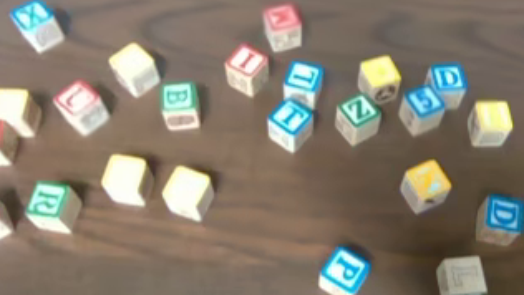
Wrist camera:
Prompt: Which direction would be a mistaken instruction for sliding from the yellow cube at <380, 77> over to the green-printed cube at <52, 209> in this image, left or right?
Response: right

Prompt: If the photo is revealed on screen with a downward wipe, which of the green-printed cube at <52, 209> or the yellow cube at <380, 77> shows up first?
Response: the yellow cube

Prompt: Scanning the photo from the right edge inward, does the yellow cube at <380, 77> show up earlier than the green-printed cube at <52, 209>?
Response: yes

